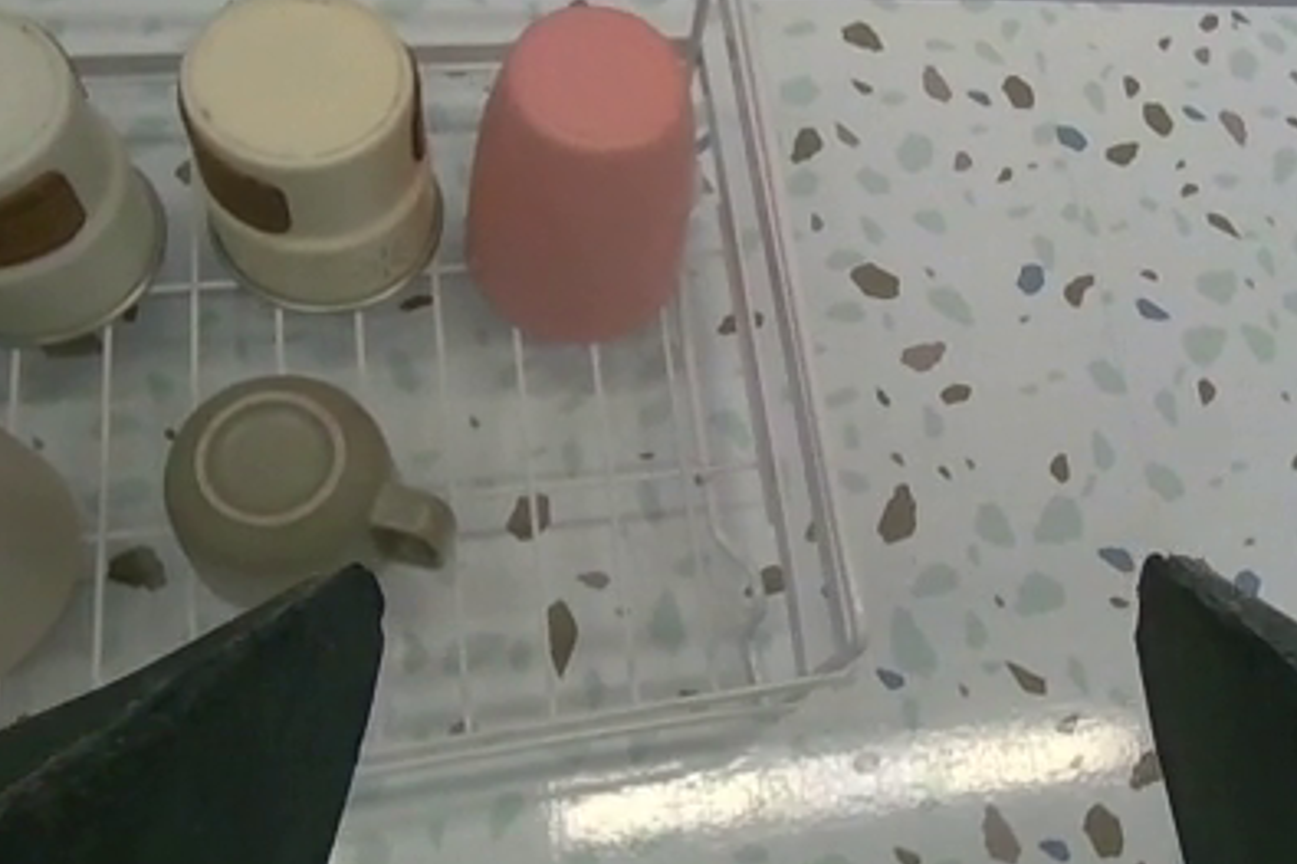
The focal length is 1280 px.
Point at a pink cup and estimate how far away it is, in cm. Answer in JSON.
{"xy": [582, 188], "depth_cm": 37.1}
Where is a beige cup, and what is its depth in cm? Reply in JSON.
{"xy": [303, 106], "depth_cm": 36.7}
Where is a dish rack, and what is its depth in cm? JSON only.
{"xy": [648, 589], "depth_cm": 46.6}
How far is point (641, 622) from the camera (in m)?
0.461
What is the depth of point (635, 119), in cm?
36.7
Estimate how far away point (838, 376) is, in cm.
51.9
